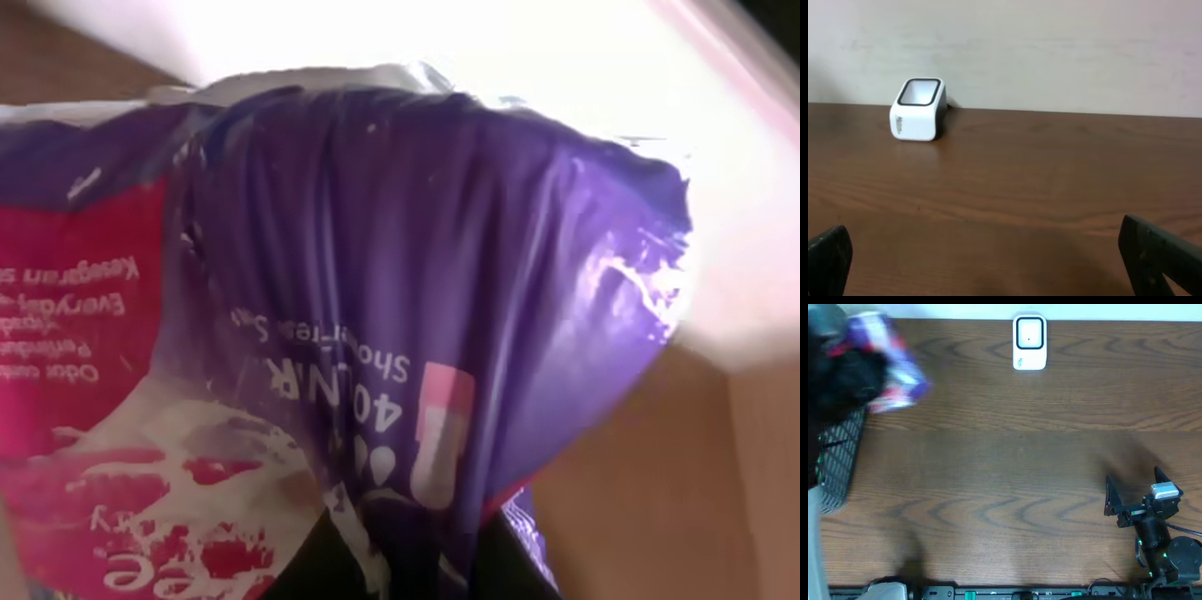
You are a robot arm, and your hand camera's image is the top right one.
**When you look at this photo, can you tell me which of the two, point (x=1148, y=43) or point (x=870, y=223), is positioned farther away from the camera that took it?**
point (x=1148, y=43)

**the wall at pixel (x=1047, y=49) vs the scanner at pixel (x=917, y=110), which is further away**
the wall

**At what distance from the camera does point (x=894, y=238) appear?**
11.7 in

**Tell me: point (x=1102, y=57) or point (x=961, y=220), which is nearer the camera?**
point (x=961, y=220)

